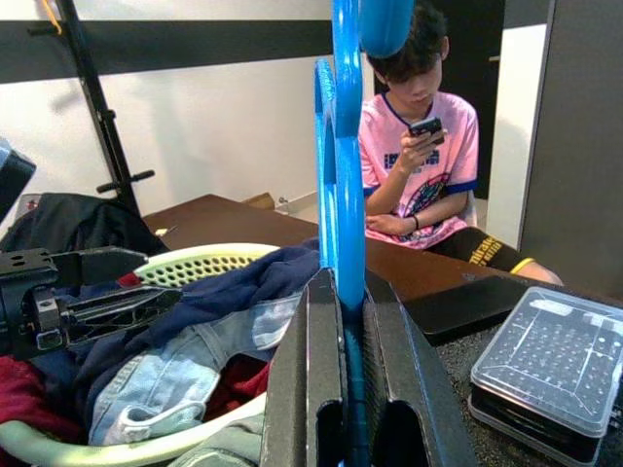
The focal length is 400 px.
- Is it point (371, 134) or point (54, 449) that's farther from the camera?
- point (371, 134)
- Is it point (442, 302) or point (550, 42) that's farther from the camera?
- point (550, 42)
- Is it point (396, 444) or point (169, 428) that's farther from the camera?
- point (169, 428)
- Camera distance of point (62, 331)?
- approximately 0.237 m
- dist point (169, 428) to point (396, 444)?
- approximately 0.229 m
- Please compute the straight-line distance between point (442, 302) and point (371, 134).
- approximately 0.746 m
